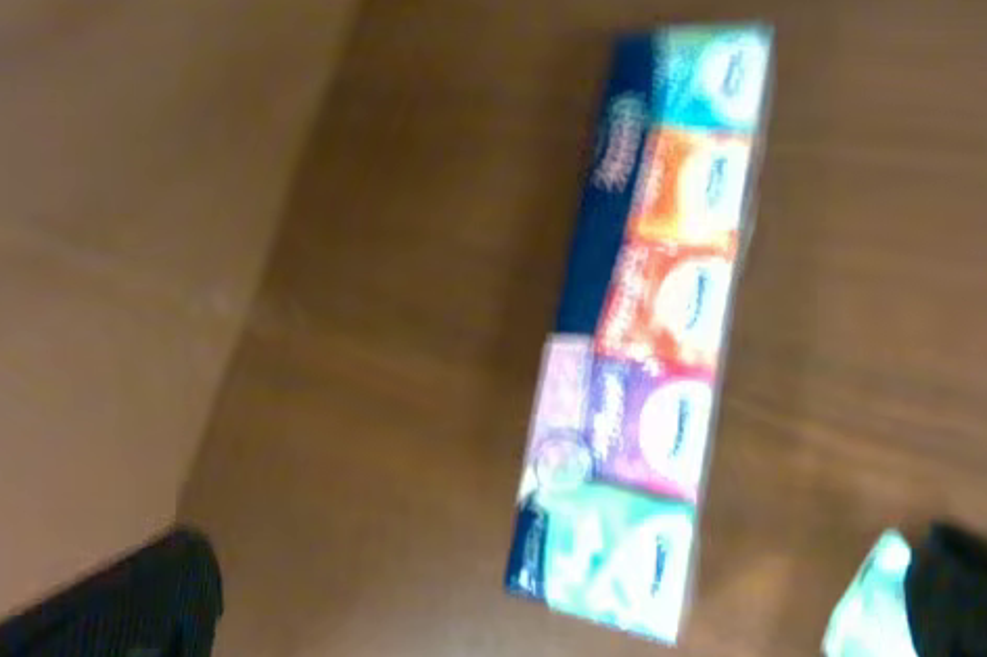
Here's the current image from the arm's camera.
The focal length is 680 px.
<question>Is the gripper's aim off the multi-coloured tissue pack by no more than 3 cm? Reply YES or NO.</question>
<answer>NO</answer>
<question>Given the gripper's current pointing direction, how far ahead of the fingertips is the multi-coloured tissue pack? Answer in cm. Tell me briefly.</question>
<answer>Estimated 19.4 cm.</answer>
